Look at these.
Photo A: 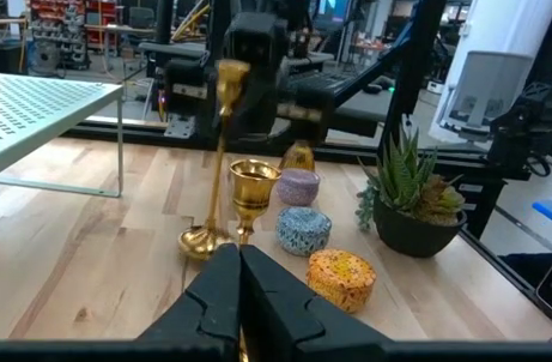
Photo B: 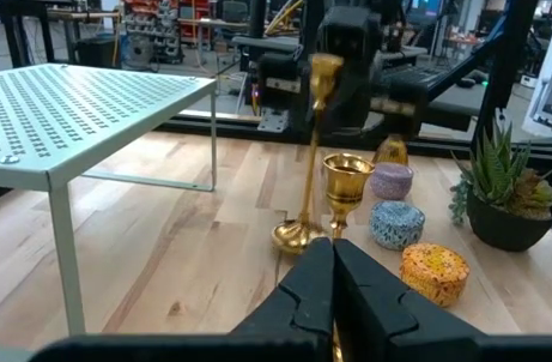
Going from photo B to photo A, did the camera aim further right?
Yes.
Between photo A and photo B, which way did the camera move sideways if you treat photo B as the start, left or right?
Right.
